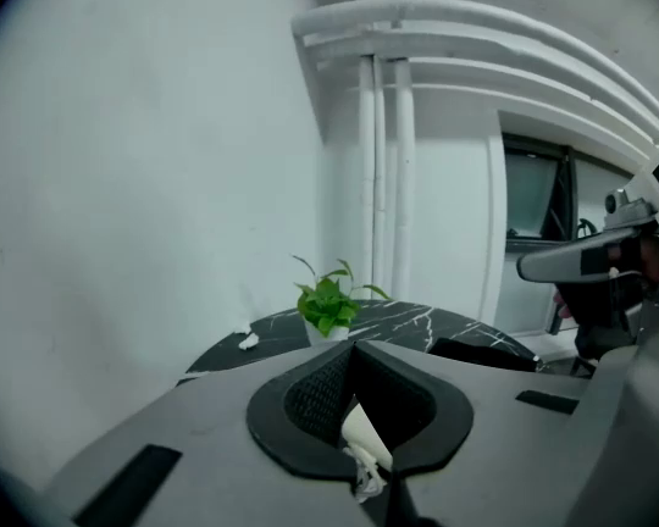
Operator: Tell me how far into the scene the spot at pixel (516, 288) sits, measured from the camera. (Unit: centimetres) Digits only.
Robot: 107
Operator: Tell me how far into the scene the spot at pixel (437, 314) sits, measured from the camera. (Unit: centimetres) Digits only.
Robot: 56
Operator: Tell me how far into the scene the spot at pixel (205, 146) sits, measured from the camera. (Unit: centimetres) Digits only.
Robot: 35
